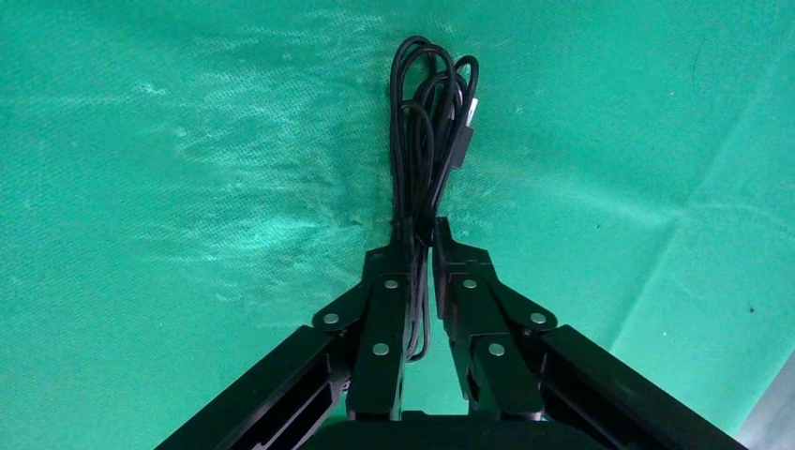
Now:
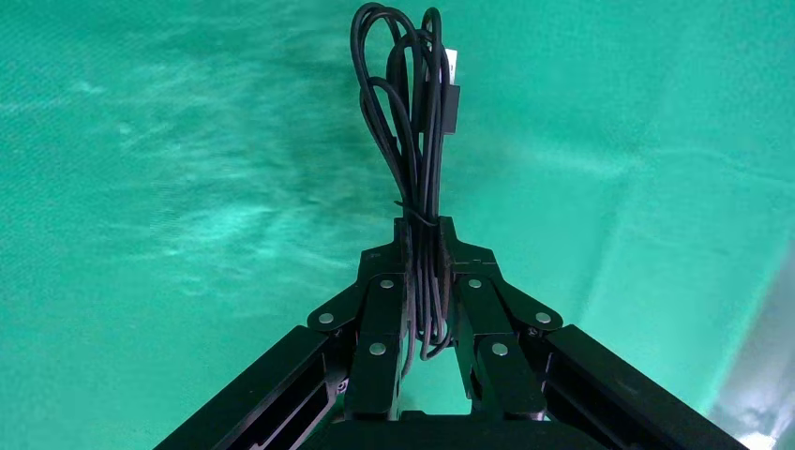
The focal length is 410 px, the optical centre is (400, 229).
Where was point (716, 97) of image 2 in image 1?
[773, 157]
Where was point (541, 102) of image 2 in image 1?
[595, 145]
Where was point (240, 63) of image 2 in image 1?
[303, 78]
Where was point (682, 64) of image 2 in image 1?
[743, 120]
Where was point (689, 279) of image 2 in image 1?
[717, 335]
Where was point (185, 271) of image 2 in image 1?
[220, 277]
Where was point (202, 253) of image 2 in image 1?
[239, 261]
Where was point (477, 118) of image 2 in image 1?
[530, 155]
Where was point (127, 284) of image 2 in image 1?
[163, 284]
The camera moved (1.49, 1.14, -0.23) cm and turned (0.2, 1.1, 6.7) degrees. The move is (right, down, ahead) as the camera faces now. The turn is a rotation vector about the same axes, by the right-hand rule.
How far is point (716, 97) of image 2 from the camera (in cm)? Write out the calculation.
In image 1: (773, 157)
Lens distortion: small
Without the rotation = (773, 157) rotated by (-0.2, -1.1, -6.7) degrees = (748, 118)
Shift in x = 748 - 716 = 32 px
Pixels from centre = 748 - 400 = 348 px
Depth = (focal length · move right - pixels from centre · move ahead) / shift = (410 · 1.49 - 348 · (-0.23)) / 32 = (610.9 - (-80.04)) / 32 = 690.94 / 32 = 21.6 cm
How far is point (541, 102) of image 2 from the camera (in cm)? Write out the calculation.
In image 1: (595, 145)
Lens distortion: small
Without the rotation = (595, 145) rotated by (-0.2, -1.1, -6.7) degrees = (574, 126)
Shift in x = 574 - 541 = 33 px
Pixels from centre = 574 - 400 = 174 px
Depth = (focal length · move right - pixels from centre · move ahead) / shift = (410 · 1.49 - 174 · (-0.23)) / 33 = (610.9 - (-40.02)) / 33 = 650.92 / 33 = 19.7 cm
